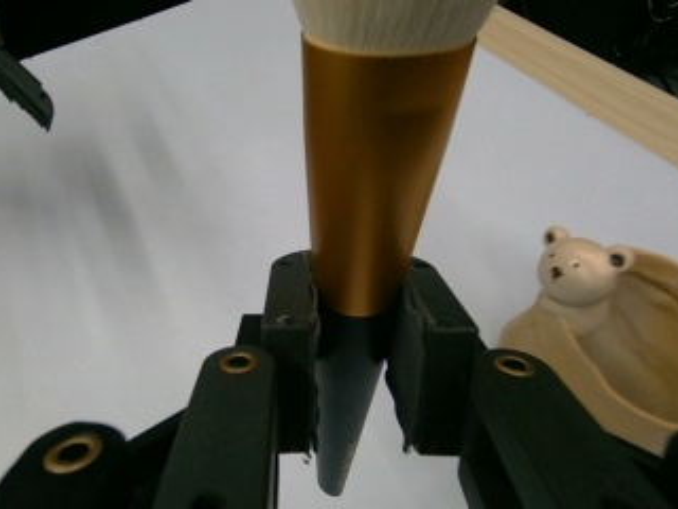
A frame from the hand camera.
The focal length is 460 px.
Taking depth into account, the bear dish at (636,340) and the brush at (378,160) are 22.6 cm apart.
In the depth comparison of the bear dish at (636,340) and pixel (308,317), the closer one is pixel (308,317).
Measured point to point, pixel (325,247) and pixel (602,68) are 46.8 cm apart.
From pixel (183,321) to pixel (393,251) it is 23.4 cm.
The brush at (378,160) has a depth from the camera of 6.1 cm.
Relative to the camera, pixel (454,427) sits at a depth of 7.6 cm.
